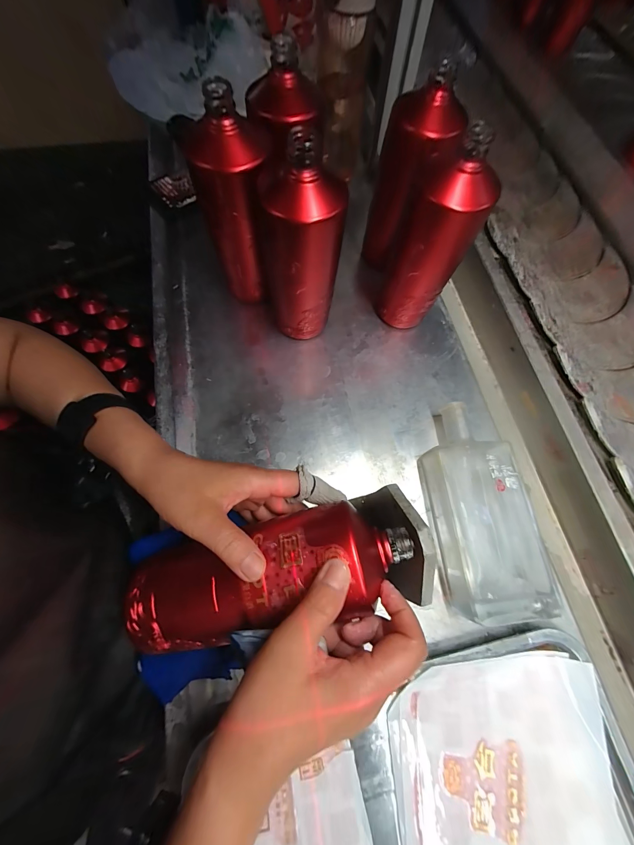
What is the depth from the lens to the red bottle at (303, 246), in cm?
33.1
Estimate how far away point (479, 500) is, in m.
0.31
